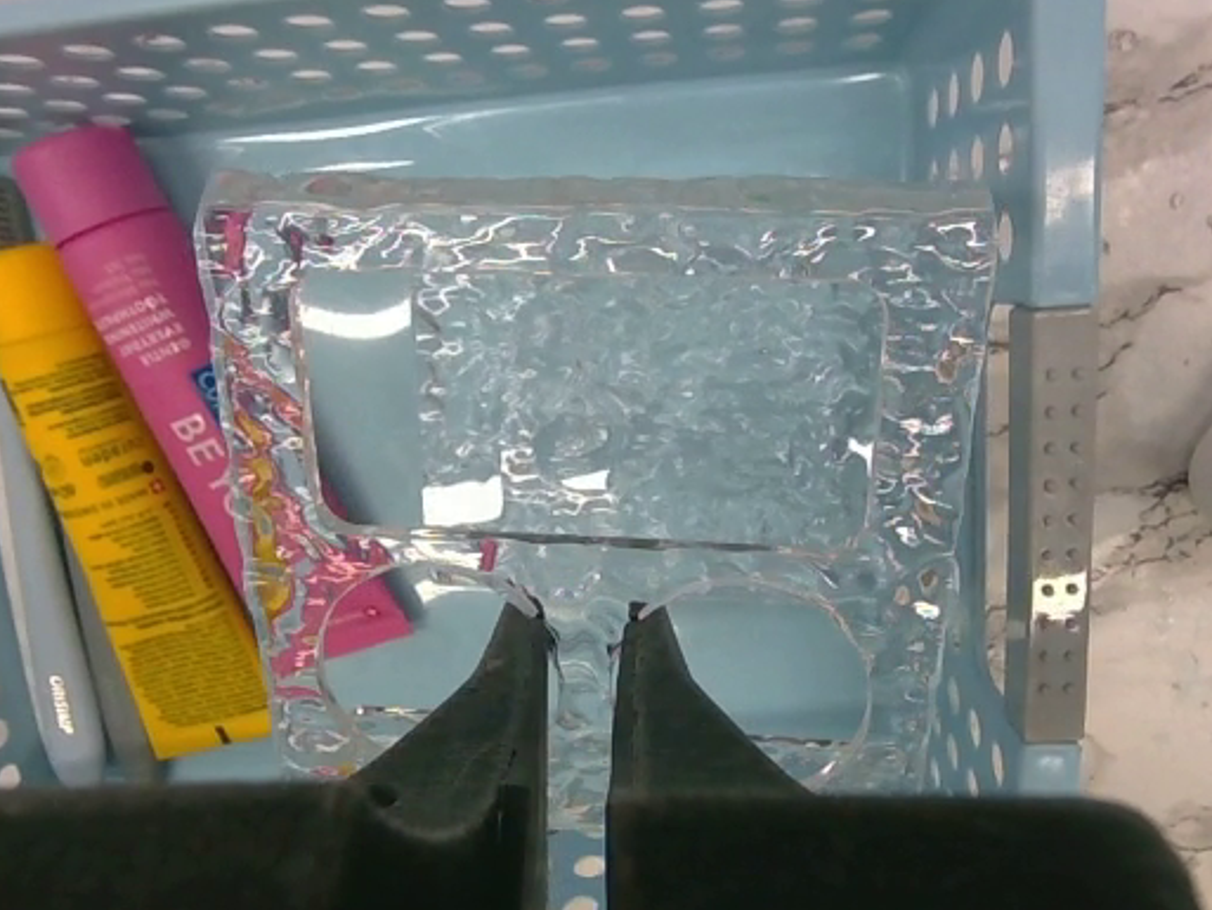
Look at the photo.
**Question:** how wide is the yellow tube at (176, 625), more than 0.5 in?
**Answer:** yes

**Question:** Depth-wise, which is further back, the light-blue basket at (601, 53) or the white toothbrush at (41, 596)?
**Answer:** Probably the white toothbrush.

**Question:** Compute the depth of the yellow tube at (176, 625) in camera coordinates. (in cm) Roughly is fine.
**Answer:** Depth: 26 cm.

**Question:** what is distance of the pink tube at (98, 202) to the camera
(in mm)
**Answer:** Somewhere near 218 mm.

